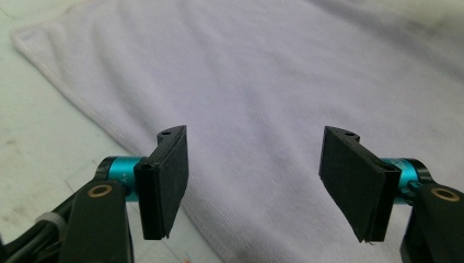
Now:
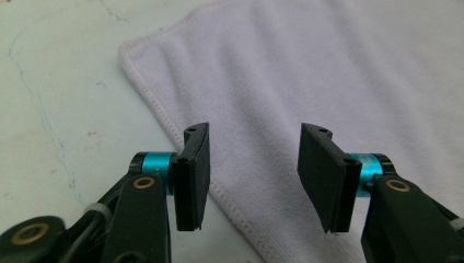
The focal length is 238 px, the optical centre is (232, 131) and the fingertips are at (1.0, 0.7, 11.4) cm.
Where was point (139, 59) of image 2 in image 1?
[27, 39]
